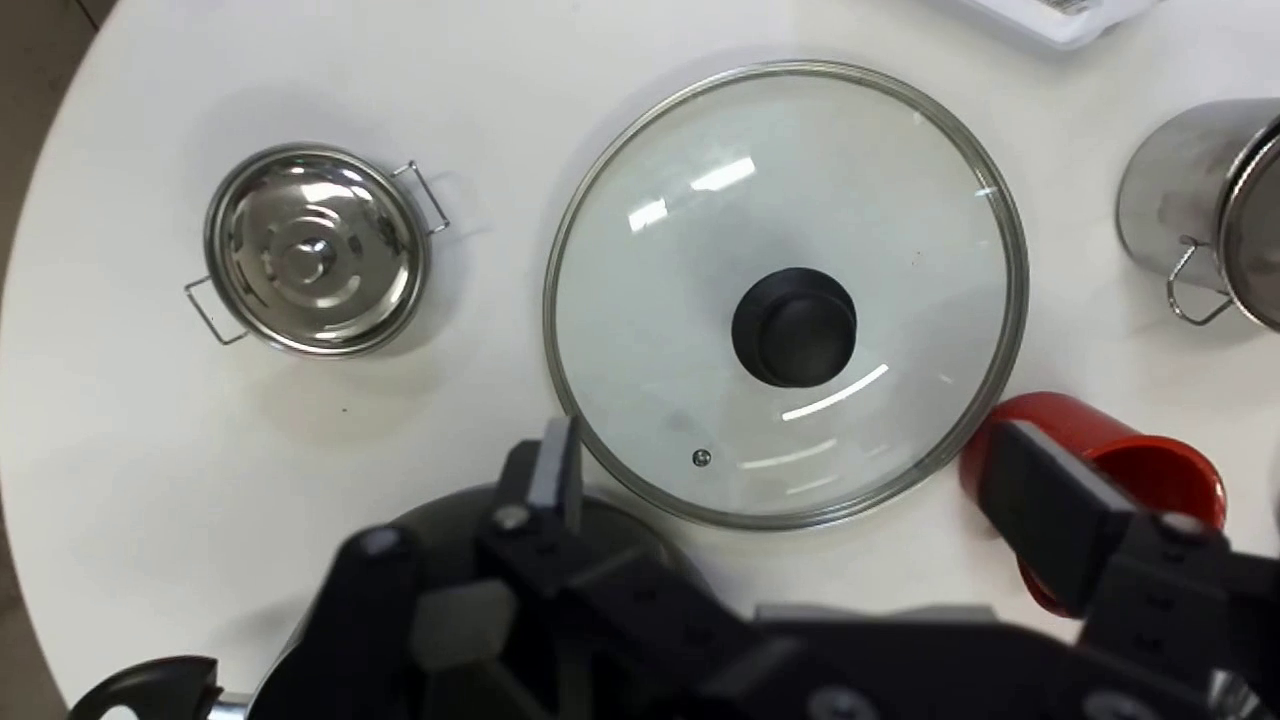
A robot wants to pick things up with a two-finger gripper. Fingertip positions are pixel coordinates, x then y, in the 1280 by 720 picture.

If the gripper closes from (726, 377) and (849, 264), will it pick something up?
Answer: Yes

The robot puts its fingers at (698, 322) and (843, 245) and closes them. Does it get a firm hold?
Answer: No

